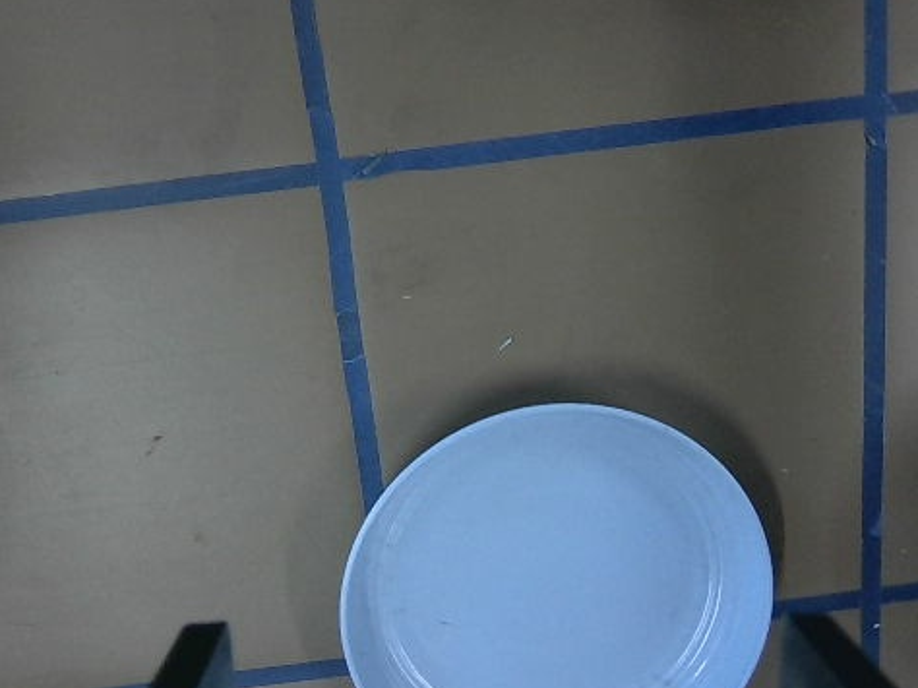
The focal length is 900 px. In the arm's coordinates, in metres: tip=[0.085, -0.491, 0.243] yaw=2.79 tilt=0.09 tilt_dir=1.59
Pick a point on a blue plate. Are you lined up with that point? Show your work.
Blue plate: at (558, 584)
Where the gripper would land: (443, 343)
Offset right in the picture ≈ 0.054 m
Offset up in the picture ≈ -0.122 m
Picture right, in the arm's axes = (cos(yaw), sin(yaw)) = (cos(2.79), sin(2.79)) = (-0.939, 0.344)
Picture up, in the arm's axes = (-sin(yaw), cos(yaw)) = (-0.344, -0.939)
Move = offset right × picture right + offset up × picture up = 0.054 × (-0.939, 0.344) + (-0.122) × (-0.344, -0.939) = (-0.009, 0.133) m
New position = tip + move = (0.085, -0.491) + (-0.009, 0.133) = (0.076, -0.358) m
Distance to move = √((-0.009)² + 0.133²) = 0.133 m
Lined up (within 0.02 m)? 0.133 ≥ 0.02, so no
